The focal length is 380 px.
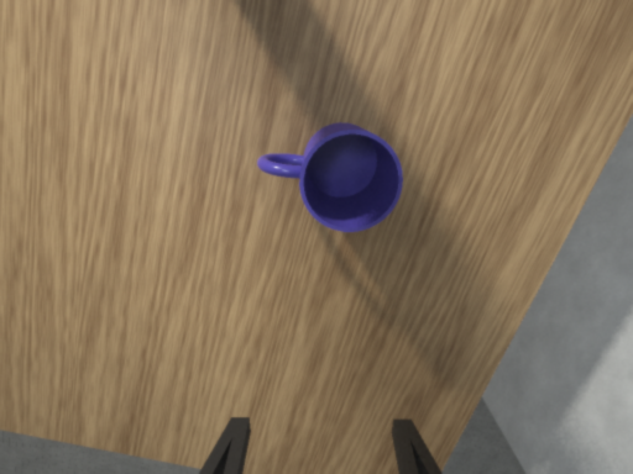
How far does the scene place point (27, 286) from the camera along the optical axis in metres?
0.413

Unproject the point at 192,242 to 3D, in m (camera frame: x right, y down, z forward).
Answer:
(-0.131, 0.006, 0.397)

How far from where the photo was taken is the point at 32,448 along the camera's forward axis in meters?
1.410

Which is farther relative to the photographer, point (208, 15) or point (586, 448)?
point (586, 448)

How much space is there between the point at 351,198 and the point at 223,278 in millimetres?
165

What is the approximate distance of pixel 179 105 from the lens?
352 millimetres

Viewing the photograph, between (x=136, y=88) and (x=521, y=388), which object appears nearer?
(x=136, y=88)

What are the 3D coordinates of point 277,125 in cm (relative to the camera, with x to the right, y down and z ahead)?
(-3.7, -10.6, 35.8)

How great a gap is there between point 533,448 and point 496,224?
520mm

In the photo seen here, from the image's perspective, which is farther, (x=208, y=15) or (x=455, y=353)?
(x=455, y=353)

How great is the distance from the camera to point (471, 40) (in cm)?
33.5

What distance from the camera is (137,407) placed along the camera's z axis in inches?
18.49

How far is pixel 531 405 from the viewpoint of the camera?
27.67 inches

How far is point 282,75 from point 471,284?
293 millimetres

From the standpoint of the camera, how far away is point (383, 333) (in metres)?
0.436

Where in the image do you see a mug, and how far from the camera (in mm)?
(343, 177), 371 mm

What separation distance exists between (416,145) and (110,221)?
31.8cm

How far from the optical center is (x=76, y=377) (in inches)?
17.85
